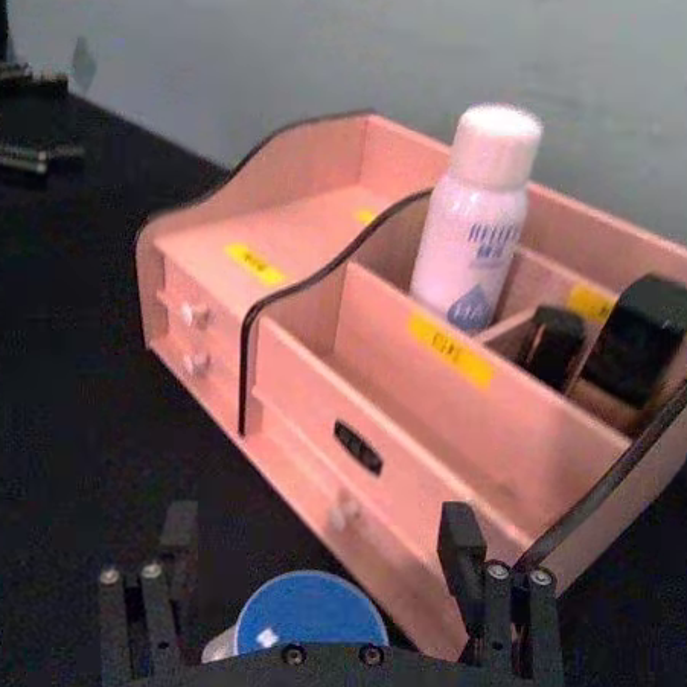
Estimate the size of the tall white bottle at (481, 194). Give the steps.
Actual size ≈ 9.8 cm
Endpoints: (442, 314), (511, 107)
Size in the image = √((511 − 442)² + (314 − 107)²) = 218 px
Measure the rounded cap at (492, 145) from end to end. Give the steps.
Actual size ≈ 3.4 cm
Endpoints: (456, 136), (534, 156)
Size in the image = √((534 − 456)² + (156 − 136)²) = 81 px
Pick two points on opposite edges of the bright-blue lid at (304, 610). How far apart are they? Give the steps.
Actual size ≈ 4.9 cm
Endpoints: (241, 615), (373, 605)
Size in the image = √((373 − 241)² + (615 − 605)²) = 132 px
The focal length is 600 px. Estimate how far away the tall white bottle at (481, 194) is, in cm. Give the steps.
Depth = focal length × actual size ÷ size in the image = 600 × 9.8 ÷ 218 = 27.0 cm
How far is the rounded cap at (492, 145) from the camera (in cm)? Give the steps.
Depth = focal length × actual size ÷ size in the image = 600 × 3.4 ÷ 81 = 25.2 cm
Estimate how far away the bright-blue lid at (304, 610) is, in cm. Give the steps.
Depth = focal length × actual size ÷ size in the image = 600 × 4.9 ÷ 132 = 22.3 cm
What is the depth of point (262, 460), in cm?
33.4
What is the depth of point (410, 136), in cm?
40.0
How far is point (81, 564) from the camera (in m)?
0.284
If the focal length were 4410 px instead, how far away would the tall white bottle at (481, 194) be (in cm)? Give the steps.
Depth = focal length × actual size ÷ size in the image = 4410 × 9.8 ÷ 218 = 198.2 cm
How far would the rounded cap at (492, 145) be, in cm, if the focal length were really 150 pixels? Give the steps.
Depth = focal length × actual size ÷ size in the image = 150 × 3.4 ÷ 81 = 6.3 cm
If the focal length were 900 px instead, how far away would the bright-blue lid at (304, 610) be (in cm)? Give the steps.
Depth = focal length × actual size ÷ size in the image = 900 × 4.9 ÷ 132 = 33.4 cm
